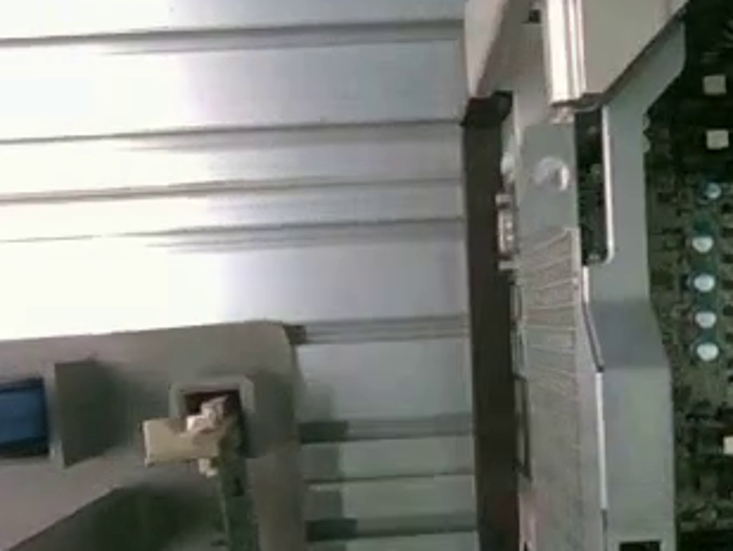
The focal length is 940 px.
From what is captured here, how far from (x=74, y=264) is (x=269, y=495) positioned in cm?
12.1

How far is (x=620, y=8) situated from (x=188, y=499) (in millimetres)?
254

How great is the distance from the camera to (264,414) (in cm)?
35.7

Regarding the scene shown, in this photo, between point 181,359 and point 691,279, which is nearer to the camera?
point 691,279

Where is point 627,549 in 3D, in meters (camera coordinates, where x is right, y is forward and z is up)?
(0.059, 0.205, -0.062)

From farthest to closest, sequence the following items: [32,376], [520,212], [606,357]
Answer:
[32,376]
[520,212]
[606,357]

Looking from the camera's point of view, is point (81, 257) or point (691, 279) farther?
point (81, 257)

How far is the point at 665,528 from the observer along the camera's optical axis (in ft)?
0.671

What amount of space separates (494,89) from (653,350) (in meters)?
0.137

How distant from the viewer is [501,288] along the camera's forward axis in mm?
357

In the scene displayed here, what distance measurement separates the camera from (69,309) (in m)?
0.384

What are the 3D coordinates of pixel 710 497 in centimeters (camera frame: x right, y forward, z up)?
(13.4, 35.0, -8.6)

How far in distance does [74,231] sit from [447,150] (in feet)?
0.503

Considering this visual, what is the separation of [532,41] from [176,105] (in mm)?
171

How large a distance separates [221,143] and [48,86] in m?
0.073

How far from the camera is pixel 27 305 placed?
385 mm

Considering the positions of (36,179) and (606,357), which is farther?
(36,179)

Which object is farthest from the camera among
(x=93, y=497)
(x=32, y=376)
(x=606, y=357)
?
(x=93, y=497)

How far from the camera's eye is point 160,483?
0.373m

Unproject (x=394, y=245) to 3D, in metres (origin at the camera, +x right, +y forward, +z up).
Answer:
(0.012, 0.381, 0.011)

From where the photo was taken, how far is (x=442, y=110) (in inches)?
15.06

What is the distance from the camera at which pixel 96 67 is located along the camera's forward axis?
0.390 metres

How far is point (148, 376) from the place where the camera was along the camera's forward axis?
0.376 meters
